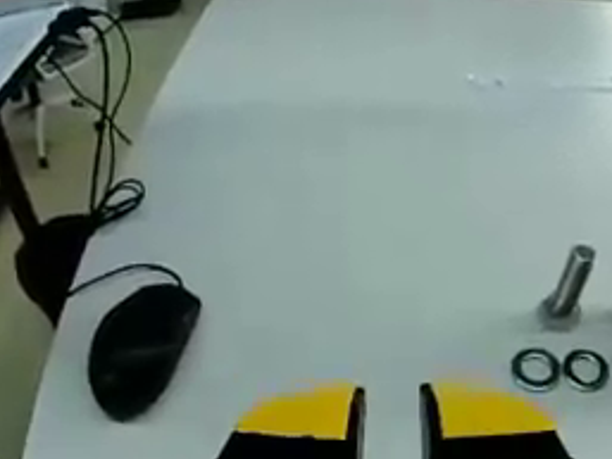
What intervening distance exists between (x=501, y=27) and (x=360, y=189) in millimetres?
624

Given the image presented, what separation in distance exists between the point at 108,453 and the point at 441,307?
261mm

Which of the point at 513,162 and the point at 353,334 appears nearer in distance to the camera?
the point at 353,334

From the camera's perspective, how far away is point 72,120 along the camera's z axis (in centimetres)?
250.8

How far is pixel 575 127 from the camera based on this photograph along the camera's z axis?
0.568 m

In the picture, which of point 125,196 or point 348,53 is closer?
point 125,196

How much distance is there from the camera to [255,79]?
70.7 cm

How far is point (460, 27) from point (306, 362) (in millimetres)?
775

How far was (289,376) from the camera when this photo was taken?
1.098 ft

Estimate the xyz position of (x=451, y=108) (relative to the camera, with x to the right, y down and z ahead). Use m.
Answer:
(0.186, -0.155, 0.619)

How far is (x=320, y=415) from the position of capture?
0.099 metres

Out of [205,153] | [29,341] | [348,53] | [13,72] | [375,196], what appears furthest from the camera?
[29,341]

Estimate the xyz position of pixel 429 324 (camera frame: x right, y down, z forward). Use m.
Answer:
(0.089, 0.071, 0.360)

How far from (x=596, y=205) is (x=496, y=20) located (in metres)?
0.628

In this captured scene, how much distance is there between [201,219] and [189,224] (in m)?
0.012

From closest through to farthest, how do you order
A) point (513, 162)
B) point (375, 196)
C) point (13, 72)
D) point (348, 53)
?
point (13, 72) < point (375, 196) < point (513, 162) < point (348, 53)

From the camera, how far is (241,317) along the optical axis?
1.236 ft

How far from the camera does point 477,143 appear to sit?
0.547 meters

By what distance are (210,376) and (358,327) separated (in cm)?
11.2

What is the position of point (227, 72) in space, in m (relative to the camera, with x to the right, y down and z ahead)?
(-0.123, -0.233, 0.732)

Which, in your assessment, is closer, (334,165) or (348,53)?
(334,165)

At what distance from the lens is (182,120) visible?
2.032 feet

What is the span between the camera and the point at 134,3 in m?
3.715
